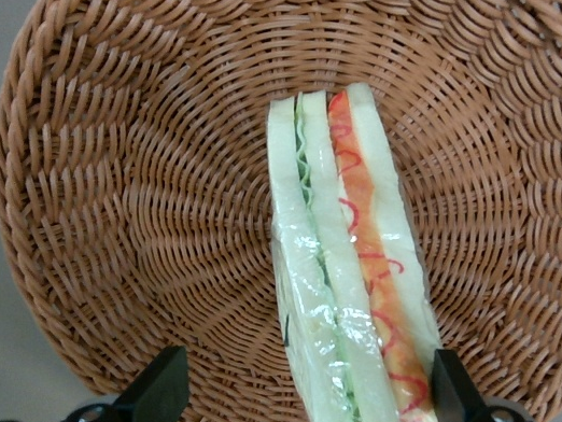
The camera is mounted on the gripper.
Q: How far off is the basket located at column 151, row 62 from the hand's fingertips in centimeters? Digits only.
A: 16.0
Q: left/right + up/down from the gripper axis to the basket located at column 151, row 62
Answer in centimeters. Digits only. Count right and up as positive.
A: [-8.3, 12.1]
